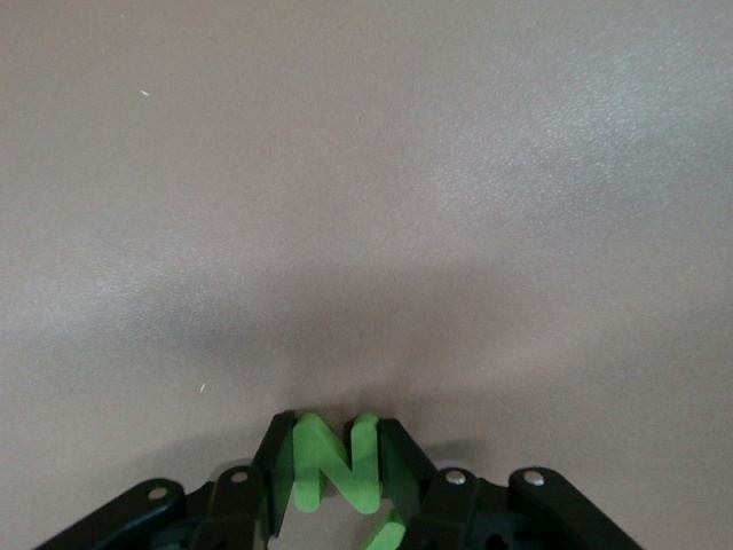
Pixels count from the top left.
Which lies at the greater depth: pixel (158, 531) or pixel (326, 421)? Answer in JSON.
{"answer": "pixel (326, 421)"}
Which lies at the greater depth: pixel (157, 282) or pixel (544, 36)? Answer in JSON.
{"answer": "pixel (157, 282)"}
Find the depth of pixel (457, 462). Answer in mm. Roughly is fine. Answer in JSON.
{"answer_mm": 152}
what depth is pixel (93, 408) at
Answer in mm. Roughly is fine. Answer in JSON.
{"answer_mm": 167}
